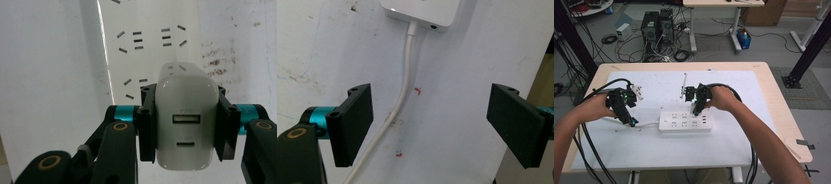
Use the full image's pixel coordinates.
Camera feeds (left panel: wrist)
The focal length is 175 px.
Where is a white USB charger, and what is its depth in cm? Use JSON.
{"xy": [186, 124], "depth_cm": 8.5}
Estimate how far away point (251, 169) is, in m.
0.068
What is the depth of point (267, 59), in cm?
19.1
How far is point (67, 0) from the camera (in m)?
0.172
